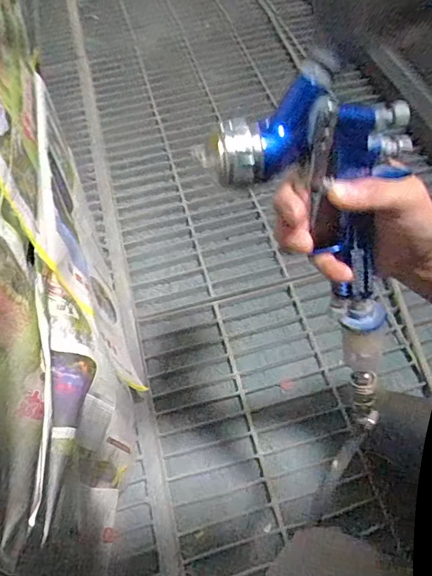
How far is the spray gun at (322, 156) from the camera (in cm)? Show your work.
Edge pixels: (210, 142), (372, 407)
True span ≈ 23.2 cm
Apparent span = √((372 − 210)² + (407 − 142)²) = 311 px
Focal length ≈ 440 px
Depth = focal length × true span ÷ apparent span = 440 × 23.2 ÷ 311 = 32.8 cm
